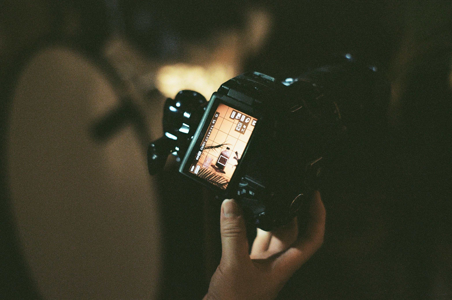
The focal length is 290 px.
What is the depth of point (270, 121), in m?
0.225
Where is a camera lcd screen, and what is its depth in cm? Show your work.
Position in the image: (223, 145)
Edges: (206, 180), (238, 111)
Apparent size = √((238 - 206)² + (180 - 111)²) = 76 px
Actual size ≈ 6.2 cm
Depth = focal length · actual size / apparent size = 290 · 6.2 / 76 = 23.7 cm
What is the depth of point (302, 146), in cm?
25.0
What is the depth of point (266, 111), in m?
0.223
